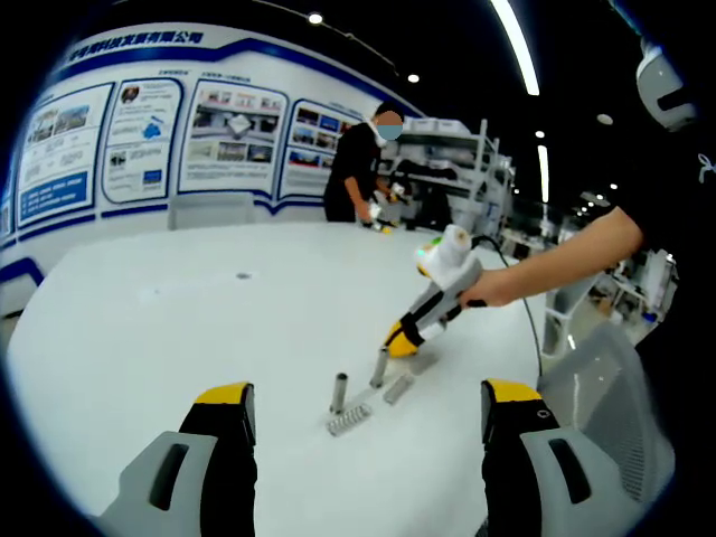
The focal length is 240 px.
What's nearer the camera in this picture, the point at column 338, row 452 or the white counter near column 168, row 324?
the point at column 338, row 452
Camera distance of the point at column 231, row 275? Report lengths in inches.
19.4in
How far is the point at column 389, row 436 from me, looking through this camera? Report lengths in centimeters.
20.9cm
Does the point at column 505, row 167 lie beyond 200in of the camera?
no
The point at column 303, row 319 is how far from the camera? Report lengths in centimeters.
39.6cm
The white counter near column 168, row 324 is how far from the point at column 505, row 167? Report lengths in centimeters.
365.3cm
